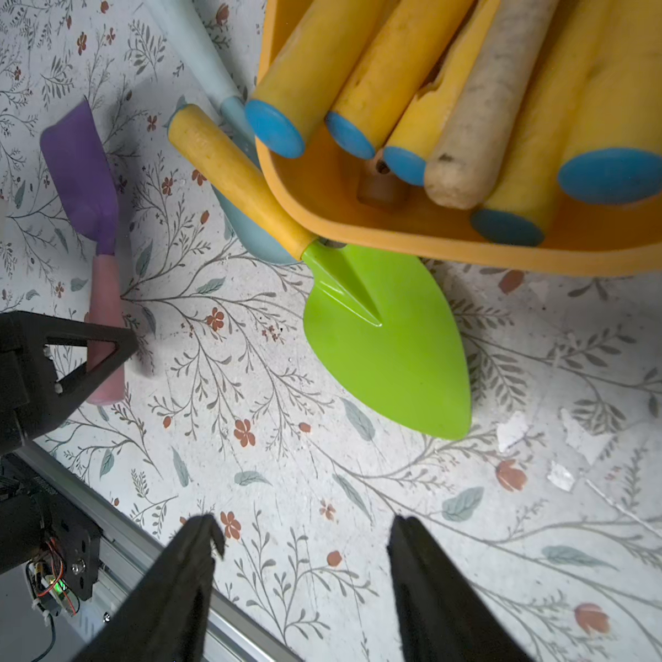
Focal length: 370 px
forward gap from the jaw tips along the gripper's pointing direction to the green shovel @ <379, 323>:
0.112 m
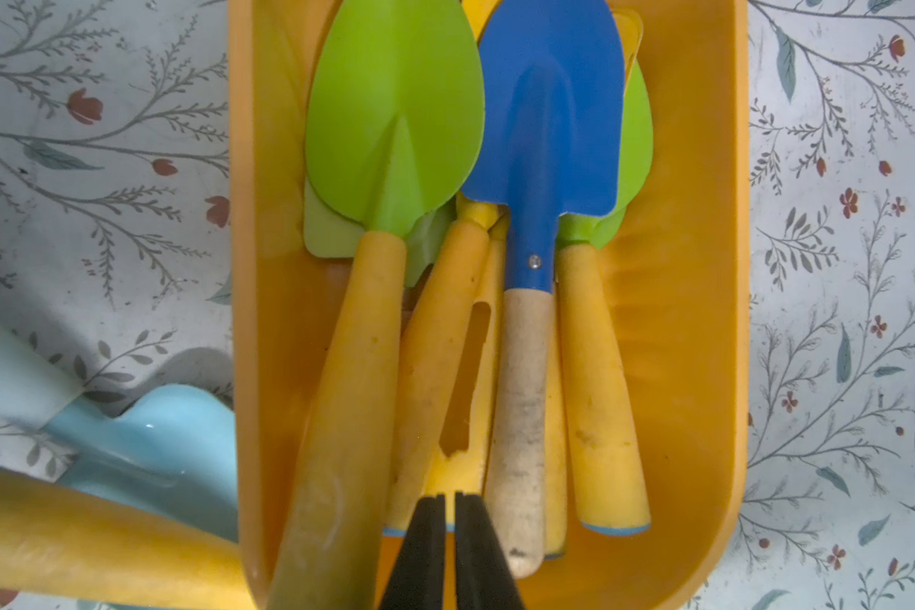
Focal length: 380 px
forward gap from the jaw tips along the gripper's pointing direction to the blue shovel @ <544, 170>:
0.084 m
